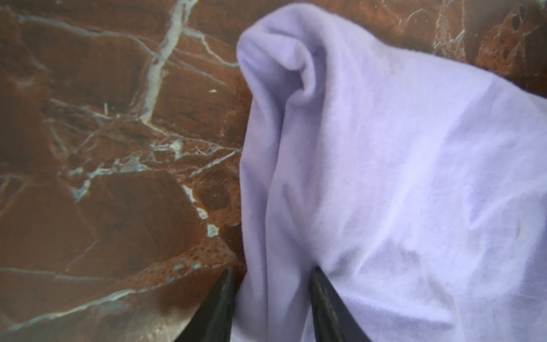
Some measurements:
In this image, the depth of the spot at 99,66 is roughly 0.078 m.
In this image, the depth of the spot at 484,133 is roughly 0.108 m.
In this image, the depth of the spot at 200,160 is roughly 0.091 m.
In this image, the depth of the spot at 212,240 is roughly 0.095 m.
In this image, the depth of the spot at 189,66 is roughly 0.088 m.
In this image, the depth of the spot at 63,311 is roughly 0.079 m.
